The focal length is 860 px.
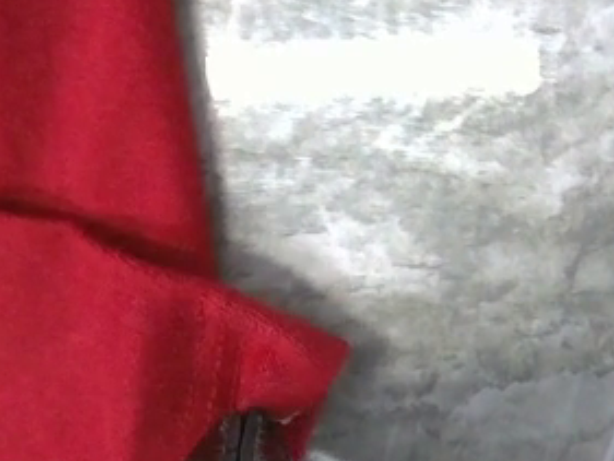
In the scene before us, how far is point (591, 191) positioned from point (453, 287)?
0.97 inches

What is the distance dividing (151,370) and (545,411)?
69 mm

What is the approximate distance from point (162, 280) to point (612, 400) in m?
0.075

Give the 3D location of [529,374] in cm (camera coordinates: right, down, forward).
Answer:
(3.4, 2.2, 13.0)

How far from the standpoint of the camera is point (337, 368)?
0.142 m

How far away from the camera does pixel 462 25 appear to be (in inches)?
4.88

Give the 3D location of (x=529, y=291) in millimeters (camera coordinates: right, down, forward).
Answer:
(33, 9, 127)

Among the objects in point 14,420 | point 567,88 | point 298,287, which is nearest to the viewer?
point 567,88

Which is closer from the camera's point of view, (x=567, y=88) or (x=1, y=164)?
(x=567, y=88)

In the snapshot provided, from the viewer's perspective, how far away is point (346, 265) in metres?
0.140

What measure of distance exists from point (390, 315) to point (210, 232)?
0.114 feet

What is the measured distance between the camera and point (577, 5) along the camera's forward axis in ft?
0.384

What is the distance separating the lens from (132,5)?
5.60 inches

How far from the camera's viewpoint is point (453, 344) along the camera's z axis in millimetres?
134

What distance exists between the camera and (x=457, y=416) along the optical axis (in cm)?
13.6

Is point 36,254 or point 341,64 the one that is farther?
point 36,254

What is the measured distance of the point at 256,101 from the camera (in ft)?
0.461

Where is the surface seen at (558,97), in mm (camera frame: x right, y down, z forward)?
(34, -18, 120)

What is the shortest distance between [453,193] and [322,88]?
0.026 m

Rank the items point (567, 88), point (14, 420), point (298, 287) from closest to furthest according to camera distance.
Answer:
point (567, 88), point (298, 287), point (14, 420)

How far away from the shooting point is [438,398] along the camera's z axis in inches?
5.40
